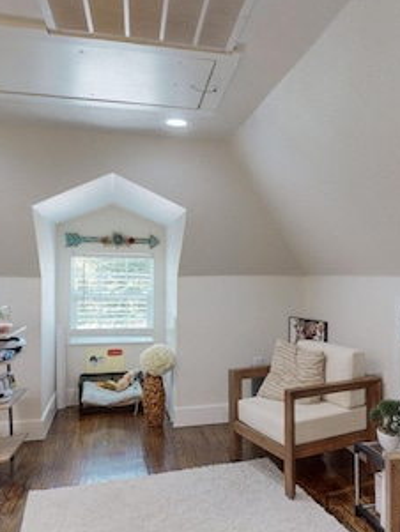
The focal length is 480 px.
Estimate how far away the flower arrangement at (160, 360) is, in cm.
423.0
